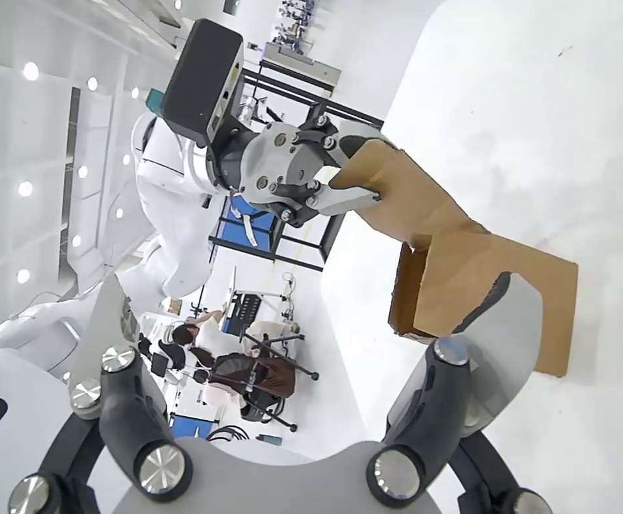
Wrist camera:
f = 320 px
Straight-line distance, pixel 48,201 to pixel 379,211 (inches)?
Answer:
About 182.5 in, straight-line.
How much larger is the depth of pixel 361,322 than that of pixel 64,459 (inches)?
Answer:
Approximately 19.5 in.
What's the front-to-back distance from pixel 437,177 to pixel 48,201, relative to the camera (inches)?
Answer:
About 121.1 in.
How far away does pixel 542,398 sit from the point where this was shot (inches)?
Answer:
About 9.1 in from the camera.
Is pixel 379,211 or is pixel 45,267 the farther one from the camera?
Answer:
That would be pixel 45,267.
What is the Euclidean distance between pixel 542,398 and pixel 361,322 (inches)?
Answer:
Roughly 13.5 in.
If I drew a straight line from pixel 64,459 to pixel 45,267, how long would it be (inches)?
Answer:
Just about 194.6 in.
